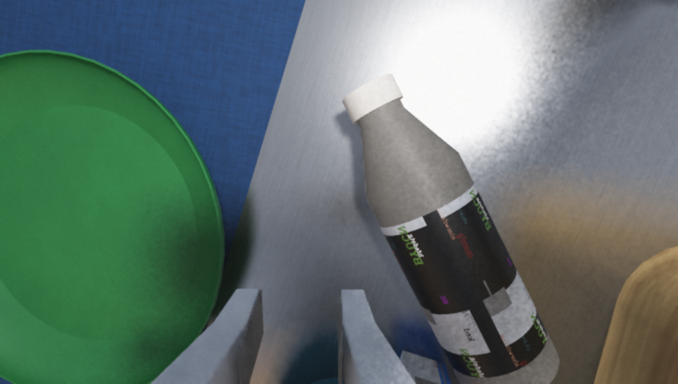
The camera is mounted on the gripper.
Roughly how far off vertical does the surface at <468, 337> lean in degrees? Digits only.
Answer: 67
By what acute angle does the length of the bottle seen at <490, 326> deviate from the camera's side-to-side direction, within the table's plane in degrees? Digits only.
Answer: 63
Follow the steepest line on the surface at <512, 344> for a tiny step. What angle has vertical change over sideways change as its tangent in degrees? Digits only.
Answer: 13
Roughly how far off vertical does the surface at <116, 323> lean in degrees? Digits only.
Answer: 90
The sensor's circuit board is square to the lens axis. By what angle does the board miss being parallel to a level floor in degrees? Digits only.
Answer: 10
